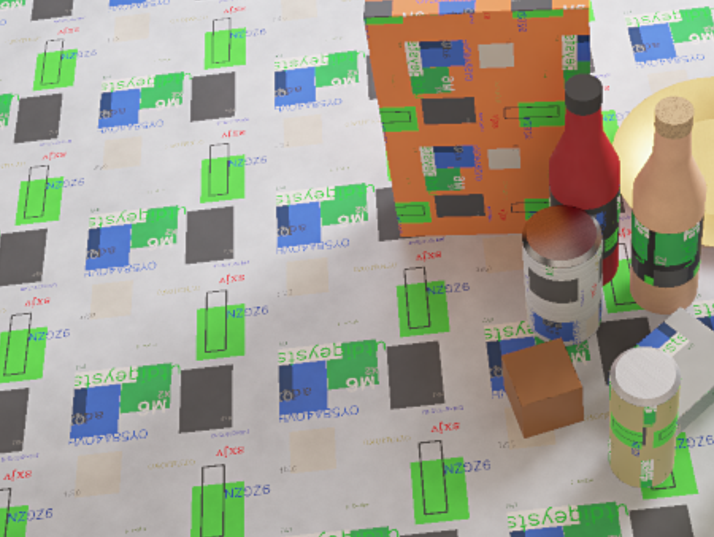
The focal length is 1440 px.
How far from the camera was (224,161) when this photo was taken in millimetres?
1450

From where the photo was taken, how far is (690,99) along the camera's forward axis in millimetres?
1403

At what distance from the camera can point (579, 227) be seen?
118.6cm

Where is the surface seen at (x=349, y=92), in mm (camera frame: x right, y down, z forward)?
(-7, -181, 1485)

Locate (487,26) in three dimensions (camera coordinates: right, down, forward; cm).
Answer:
(10.4, -19.2, 113.7)

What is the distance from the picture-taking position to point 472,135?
1.241 m

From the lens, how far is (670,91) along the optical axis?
1409mm

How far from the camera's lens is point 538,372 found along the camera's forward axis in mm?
1188

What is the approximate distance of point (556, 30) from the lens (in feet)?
3.727

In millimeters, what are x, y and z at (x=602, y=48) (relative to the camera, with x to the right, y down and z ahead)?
(253, -227, 1477)

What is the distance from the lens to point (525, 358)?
1198 mm

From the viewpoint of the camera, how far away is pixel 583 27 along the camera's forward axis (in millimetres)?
1131
